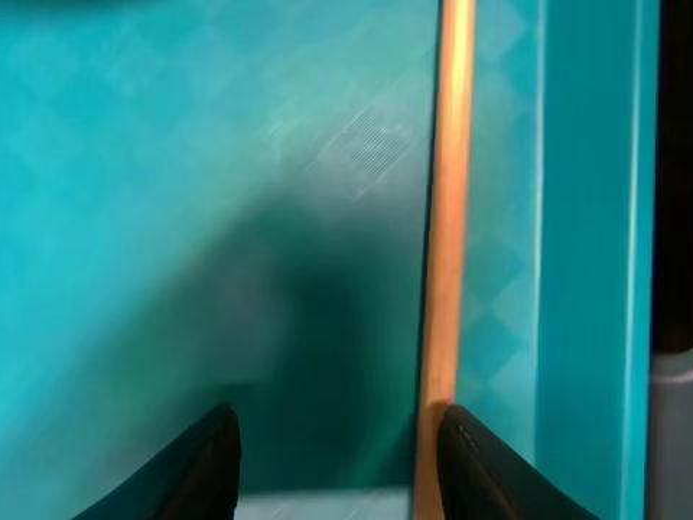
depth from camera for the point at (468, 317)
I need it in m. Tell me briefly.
Looks like 0.106 metres.
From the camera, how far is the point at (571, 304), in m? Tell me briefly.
The depth is 0.101 metres.
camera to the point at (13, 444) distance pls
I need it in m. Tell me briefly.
Its depth is about 0.101 metres.
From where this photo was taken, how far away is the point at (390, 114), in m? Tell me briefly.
That's 0.103 metres.
